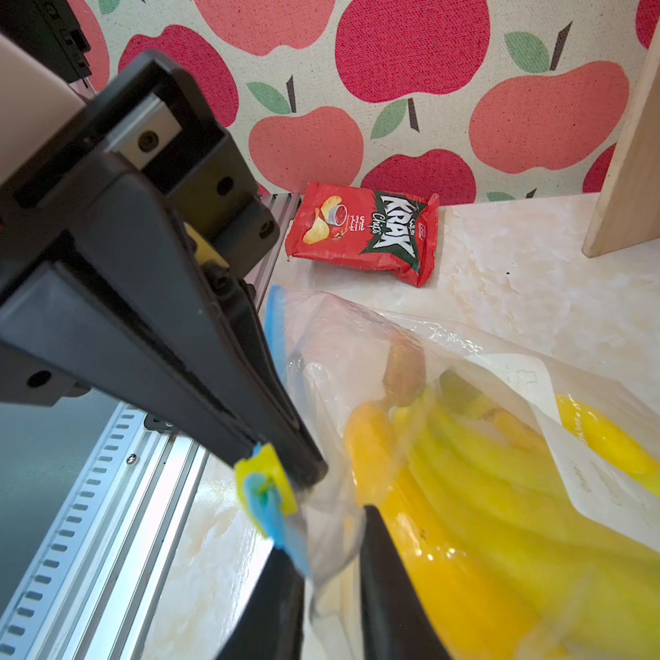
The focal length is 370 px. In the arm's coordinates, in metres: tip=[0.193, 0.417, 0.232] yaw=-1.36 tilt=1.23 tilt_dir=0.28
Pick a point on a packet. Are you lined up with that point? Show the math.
Packet: at (356, 227)
Where the gripper would land if lowered vertically: (382, 631)
Offset right in the picture ≈ 0.002 m
Offset up in the picture ≈ 0.388 m
Picture right, in the arm's axes = (cos(yaw), sin(yaw)) = (cos(-1.36), sin(-1.36)) = (0.209, -0.978)
Picture up, in the arm's axes = (-sin(yaw), cos(yaw)) = (0.978, 0.209)
Move = offset right · picture right + offset up · picture up = 0.002 · (0.209, -0.978) + 0.388 · (0.978, 0.209) = (0.380, 0.079) m
Target = tip + move = (0.193, 0.417) + (0.380, 0.079) = (0.573, 0.496) m
Distance to move = √(0.380² + 0.079²) = 0.388 m
Lined up (within 0.02 m)? 0.388 ≥ 0.02, so no
